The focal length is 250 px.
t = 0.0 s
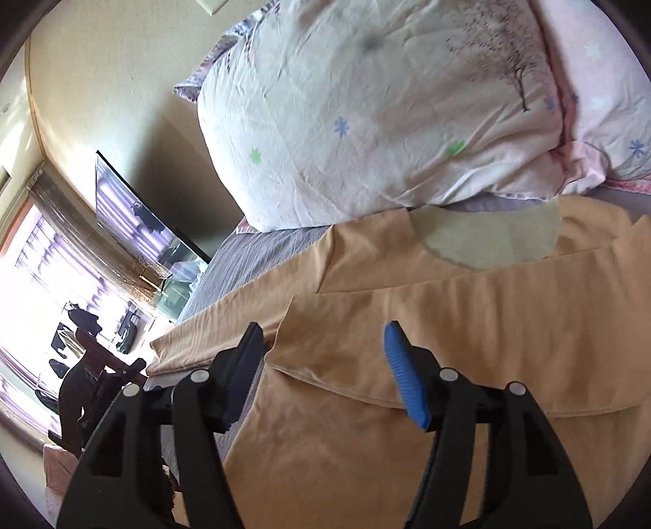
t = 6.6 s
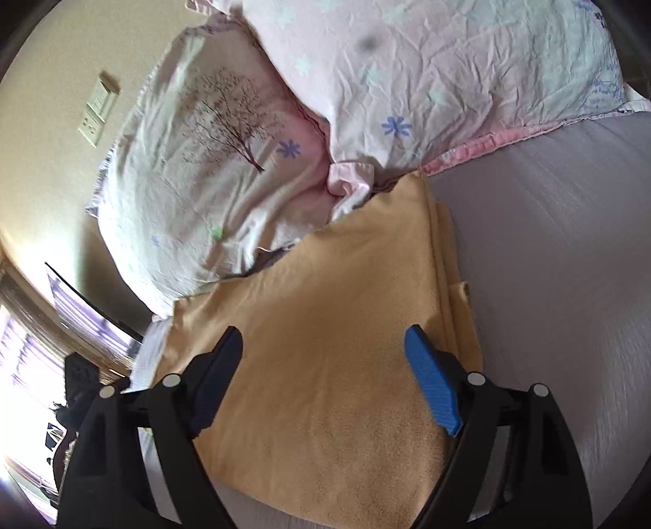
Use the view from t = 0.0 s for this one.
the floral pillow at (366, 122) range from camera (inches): 8.4
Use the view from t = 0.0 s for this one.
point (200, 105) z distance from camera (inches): 13.5
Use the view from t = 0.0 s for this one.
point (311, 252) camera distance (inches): 13.4
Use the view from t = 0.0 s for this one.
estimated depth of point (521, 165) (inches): 6.8
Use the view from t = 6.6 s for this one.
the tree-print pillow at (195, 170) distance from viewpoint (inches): 9.9
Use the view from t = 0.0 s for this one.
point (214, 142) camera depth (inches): 14.0
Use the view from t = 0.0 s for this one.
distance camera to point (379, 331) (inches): 8.3
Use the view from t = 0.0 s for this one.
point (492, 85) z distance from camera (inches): 5.7
